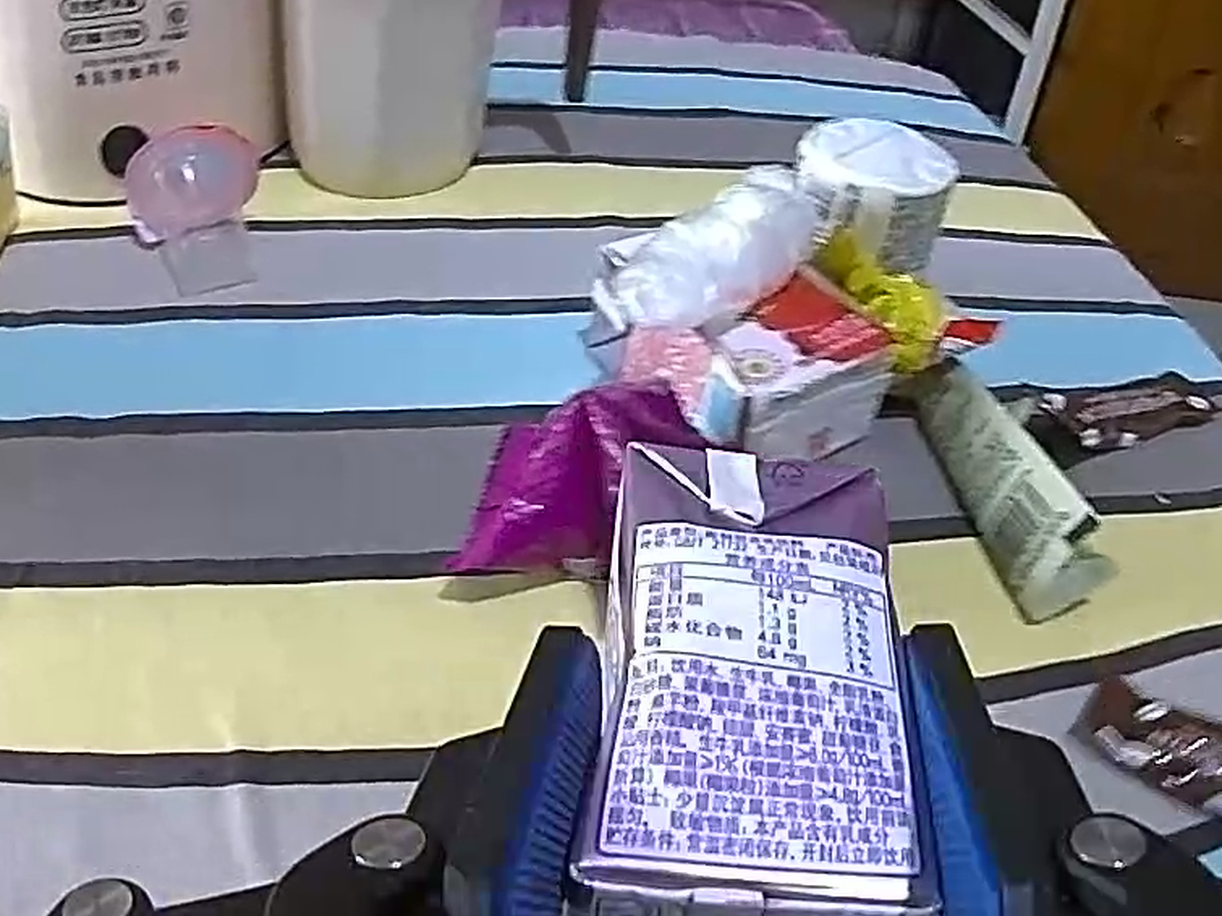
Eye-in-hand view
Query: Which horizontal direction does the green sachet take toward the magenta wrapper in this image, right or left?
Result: left
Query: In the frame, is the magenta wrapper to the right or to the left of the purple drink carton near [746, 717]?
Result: left
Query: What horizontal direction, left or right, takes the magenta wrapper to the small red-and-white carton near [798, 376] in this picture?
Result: right
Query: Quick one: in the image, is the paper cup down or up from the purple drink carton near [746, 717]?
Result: up
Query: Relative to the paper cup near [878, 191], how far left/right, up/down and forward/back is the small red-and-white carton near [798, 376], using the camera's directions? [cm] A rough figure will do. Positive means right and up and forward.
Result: (-3, -5, -4)
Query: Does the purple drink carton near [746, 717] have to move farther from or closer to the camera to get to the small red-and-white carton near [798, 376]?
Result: farther
